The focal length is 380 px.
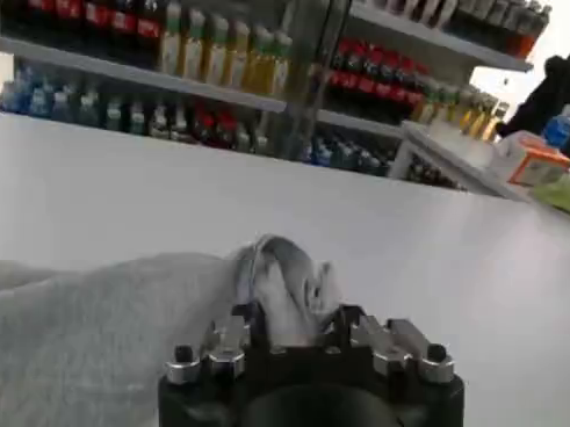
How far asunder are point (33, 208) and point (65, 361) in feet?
0.598

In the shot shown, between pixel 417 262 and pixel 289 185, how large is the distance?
0.643ft

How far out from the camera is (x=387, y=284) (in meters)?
0.386

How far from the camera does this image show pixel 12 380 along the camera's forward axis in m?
0.190

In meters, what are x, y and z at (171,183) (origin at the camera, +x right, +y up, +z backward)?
(-0.131, 0.034, -0.438)

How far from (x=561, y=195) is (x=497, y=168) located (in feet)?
0.584

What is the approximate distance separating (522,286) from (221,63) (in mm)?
1066

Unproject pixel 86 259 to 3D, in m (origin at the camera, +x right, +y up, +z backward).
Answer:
(-0.155, -0.036, -0.292)

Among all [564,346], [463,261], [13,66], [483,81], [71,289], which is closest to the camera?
[71,289]

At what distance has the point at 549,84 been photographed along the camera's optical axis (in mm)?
1338

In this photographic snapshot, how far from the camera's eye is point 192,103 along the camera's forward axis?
4.681 feet

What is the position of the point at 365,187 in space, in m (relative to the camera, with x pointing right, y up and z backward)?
(0.127, 0.042, -0.615)

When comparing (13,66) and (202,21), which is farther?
(13,66)

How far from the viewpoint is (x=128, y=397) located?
197 millimetres

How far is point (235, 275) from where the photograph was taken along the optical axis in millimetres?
251

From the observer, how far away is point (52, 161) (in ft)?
1.329

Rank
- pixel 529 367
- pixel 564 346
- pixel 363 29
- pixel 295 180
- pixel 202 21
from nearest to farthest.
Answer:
pixel 529 367 → pixel 564 346 → pixel 295 180 → pixel 202 21 → pixel 363 29

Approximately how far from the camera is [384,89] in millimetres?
1426

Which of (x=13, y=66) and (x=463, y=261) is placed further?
(x=13, y=66)

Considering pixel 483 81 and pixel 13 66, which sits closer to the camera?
pixel 13 66

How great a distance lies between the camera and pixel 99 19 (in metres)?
1.072

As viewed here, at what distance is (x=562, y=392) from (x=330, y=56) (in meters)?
1.055

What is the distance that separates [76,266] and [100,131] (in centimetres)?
28.1
